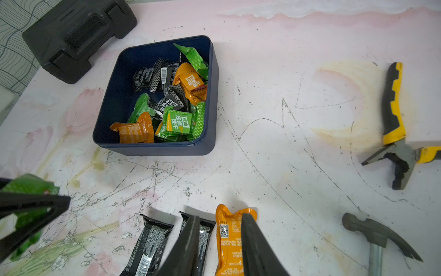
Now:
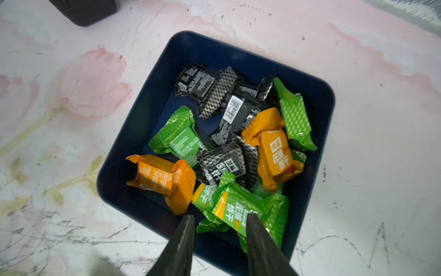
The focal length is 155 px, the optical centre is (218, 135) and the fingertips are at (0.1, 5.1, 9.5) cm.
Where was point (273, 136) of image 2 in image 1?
[188, 75]
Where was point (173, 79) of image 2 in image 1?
[131, 81]
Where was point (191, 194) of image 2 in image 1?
[153, 131]
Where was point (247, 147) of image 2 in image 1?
[175, 87]
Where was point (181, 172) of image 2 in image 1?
[145, 122]
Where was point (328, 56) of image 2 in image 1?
[221, 30]
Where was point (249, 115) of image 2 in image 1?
[172, 72]
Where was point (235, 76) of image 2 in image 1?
[163, 60]
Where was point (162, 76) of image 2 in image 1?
[123, 83]
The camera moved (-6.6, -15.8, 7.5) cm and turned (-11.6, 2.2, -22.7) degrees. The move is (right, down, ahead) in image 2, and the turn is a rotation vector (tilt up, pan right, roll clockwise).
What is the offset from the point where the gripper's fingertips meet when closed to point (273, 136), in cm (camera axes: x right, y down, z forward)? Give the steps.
Same point in image 1: (188, 75)
Lens distortion: small, but non-square pixels can throw off triangulation
Depth by eye: about 15.8 cm
Right of the camera = (x - centre x) * depth / focal length = (273 - 218) * 15.8 / 155 = 5.6 cm
Down from the camera = (y - centre y) * depth / focal length = (136 - 135) * 15.8 / 155 = 0.1 cm
Offset = (right, down, depth) - fingertips = (5.6, 0.1, 15.8) - (0.1, 5.1, 9.5) = (5.5, -5.0, 6.3) cm
Would the fingertips close on that exact spot? no
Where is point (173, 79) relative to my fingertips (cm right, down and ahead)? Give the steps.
Same point in image 1: (131, 81)
Lens distortion: small
Without the rotation = (131, 81) rotated by (11.6, -2.2, 22.7) degrees = (150, 5)
Disparity in y = 5 - 79 = -74 px
Pixels from centre = 5 - 135 = -130 px
Depth = (focal length * move down - pixels from centre * move ahead) / disparity = (155 * (-15.8) - (-130) * 7.5) / (-74) = (-2449 - (-975)) / (-74) = -1474 / (-74) = 19.9 cm
Right of the camera: about -5.8 cm
Down from the camera: about -6.8 cm
Offset = (right, down, depth) - fingertips = (-5.8, -6.8, 19.9) - (0.1, 5.1, 9.5) = (-5.9, -11.9, 10.4) cm
Would the fingertips close on that exact spot? no
